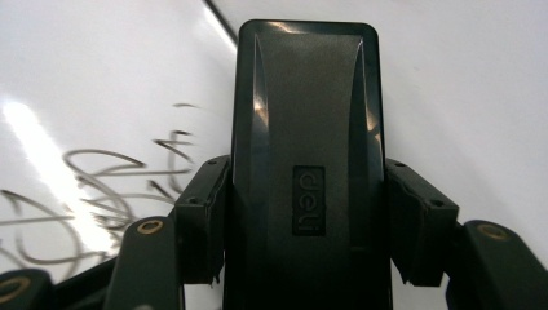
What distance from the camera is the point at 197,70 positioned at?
0.122 m

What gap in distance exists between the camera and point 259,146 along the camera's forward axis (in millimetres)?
77

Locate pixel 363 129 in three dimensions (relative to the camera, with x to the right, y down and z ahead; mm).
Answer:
(25, -7, 79)

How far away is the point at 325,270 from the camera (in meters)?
0.071

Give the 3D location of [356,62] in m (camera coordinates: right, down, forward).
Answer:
(0.024, -0.027, 0.082)

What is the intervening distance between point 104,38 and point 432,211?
5.40 inches

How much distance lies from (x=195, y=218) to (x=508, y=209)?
0.487 ft

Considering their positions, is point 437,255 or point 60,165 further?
point 60,165

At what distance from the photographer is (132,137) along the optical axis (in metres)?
0.112

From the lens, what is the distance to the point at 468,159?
0.136 m

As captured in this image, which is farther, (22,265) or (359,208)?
(22,265)

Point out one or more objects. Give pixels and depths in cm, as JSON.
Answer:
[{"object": "eraser", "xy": [308, 97], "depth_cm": 7.9}, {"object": "scribbles", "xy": [97, 187], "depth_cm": 10.7}]

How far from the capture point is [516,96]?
147 millimetres

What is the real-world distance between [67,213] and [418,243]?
117mm

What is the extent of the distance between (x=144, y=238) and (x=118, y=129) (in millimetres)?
73

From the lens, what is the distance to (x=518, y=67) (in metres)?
0.151

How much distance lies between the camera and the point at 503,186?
0.444 feet

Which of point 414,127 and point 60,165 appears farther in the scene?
point 414,127
